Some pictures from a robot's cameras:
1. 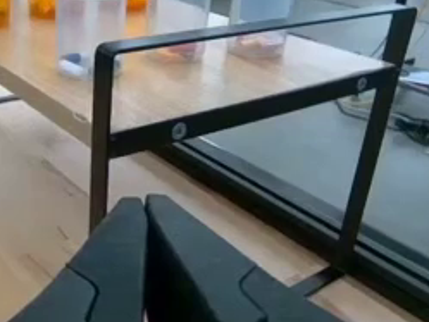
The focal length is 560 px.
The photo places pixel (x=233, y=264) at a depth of 7.9 centimetres.
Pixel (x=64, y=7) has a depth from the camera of 25.8 centimetres.
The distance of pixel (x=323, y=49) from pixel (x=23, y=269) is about 23.5 centimetres.
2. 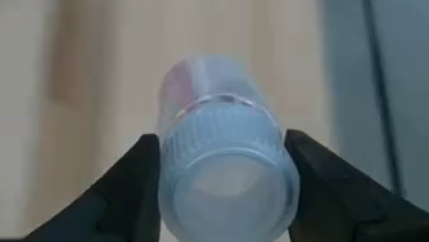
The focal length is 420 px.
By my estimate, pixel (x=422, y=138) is 182.3 centimetres from the camera.
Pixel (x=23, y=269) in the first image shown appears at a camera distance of 35.2 centimetres.
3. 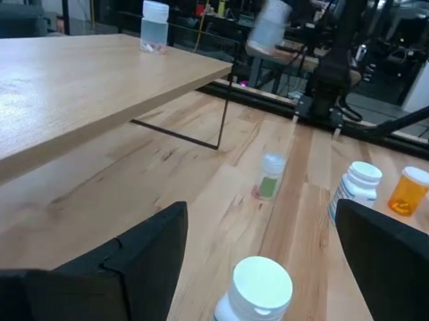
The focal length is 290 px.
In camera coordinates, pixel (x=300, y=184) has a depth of 45.8 centimetres.
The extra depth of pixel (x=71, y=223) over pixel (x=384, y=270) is 23.7 centimetres.
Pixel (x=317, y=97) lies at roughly 69.0 centimetres from the camera.
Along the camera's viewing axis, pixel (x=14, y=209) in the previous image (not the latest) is 35.8 centimetres out.
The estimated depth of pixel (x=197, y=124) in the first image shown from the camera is 24.4 centimetres.
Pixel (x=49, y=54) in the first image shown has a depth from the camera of 29.3 centimetres.
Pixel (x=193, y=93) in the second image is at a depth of 10.7 centimetres.
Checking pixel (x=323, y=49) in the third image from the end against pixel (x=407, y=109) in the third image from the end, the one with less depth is pixel (x=323, y=49) in the third image from the end.
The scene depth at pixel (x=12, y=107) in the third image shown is 18.6 centimetres.
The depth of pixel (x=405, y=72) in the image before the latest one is 186.6 centimetres.
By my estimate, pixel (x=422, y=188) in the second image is 175.1 centimetres from the camera.
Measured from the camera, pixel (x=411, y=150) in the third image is 66.5 centimetres away.
